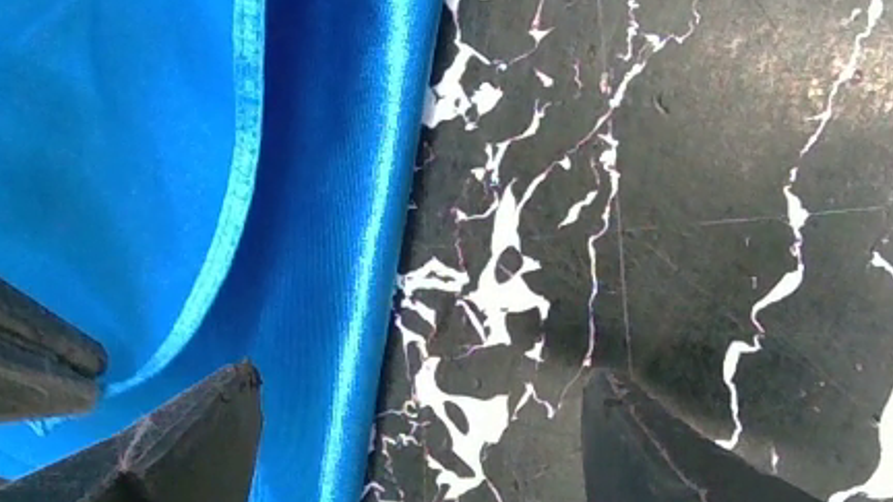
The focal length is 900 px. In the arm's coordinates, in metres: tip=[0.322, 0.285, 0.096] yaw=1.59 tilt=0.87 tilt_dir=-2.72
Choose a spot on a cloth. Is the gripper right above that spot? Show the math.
Cloth: at (108, 46)
Spot straight below the gripper: (558, 325)
Offset right in the image ~ -0.128 m
Offset up in the image ~ 0.074 m
Image right, in the arm's axes = (cos(yaw), sin(yaw)) = (cos(1.59), sin(1.59)) = (-0.019, 1.000)
Image up, in the arm's axes = (-sin(yaw), cos(yaw)) = (-1.000, -0.019)
Move = offset right * image right + offset up * image up = -0.128 * (-0.019, 1.000) + 0.074 * (-1.000, -0.019) = (-0.072, -0.129) m
Target = tip + move = (0.322, 0.285) + (-0.072, -0.129) = (0.250, 0.156) m
Length of the move = sqrt((-0.072)**2 + (-0.129)**2) = 0.148 m
Lined up (within 0.02 m)? 0.148 >= 0.02, so no
